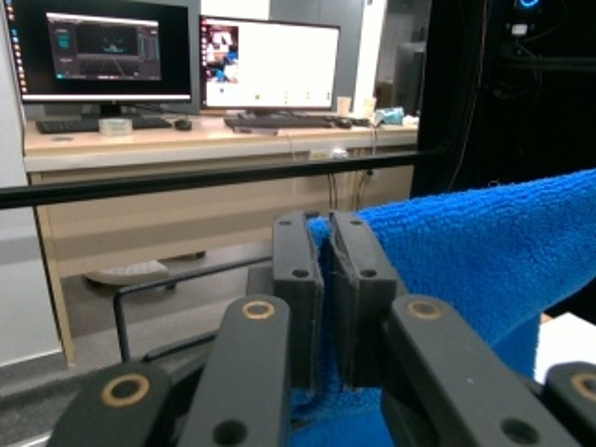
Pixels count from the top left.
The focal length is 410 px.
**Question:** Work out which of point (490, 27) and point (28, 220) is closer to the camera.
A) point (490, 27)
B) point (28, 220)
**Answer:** B

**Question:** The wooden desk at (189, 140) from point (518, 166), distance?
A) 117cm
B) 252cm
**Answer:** A

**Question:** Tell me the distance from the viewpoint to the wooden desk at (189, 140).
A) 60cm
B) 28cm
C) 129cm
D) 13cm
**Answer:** C

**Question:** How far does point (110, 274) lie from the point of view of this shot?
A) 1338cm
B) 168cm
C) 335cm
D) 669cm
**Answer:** B

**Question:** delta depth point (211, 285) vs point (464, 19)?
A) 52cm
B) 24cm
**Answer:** A

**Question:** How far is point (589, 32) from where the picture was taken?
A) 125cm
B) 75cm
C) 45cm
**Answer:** A

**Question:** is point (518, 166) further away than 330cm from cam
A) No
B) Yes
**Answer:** A

